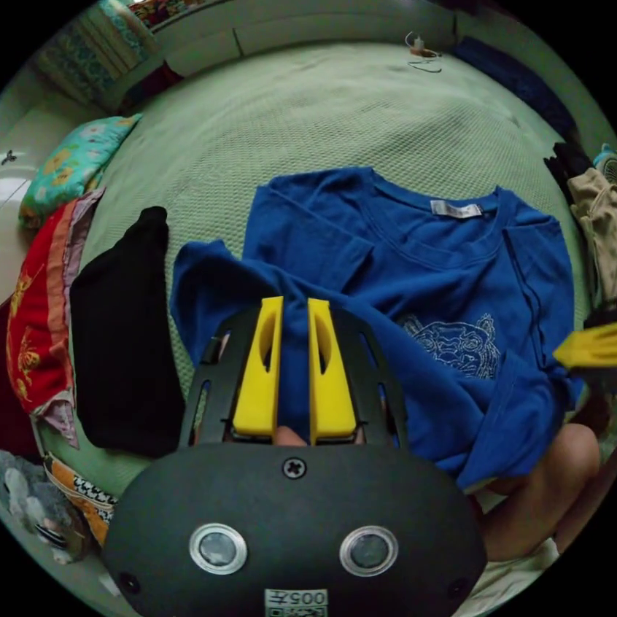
How much farther the spot at pixel (165, 185) is than the spot at pixel (178, 405) from the camera: eight centimetres.
The vector from the spot at pixel (335, 215) to the spot at pixel (153, 444) has a length of thirty-five centimetres.
Measured point to point, the spot at pixel (307, 195) and the spot at pixel (472, 358) are twenty-four centimetres apart.
Looking through the camera, the spot at pixel (335, 215) is about twenty centimetres away.
The spot at pixel (153, 444) sits seventeen centimetres from the camera.
The spot at pixel (173, 231) sits twenty-two centimetres from the camera.
